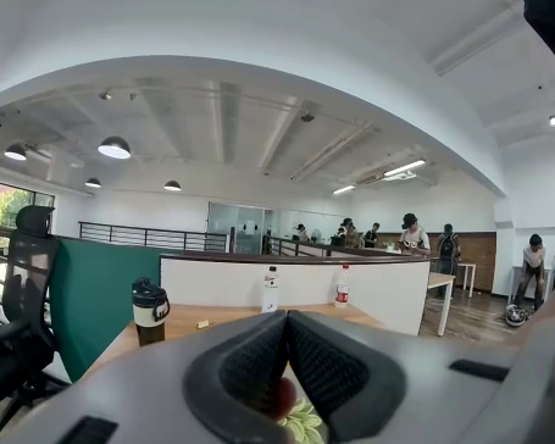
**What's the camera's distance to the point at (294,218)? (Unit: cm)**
roughly 649.8 cm

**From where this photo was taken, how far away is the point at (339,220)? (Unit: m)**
roughly 6.617 m

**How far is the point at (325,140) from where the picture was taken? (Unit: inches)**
roughly 178.5 in

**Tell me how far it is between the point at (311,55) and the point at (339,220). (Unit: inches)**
roughly 236.4 in

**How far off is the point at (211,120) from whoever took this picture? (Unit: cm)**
roughly 397.7 cm

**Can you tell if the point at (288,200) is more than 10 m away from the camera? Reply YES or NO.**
NO

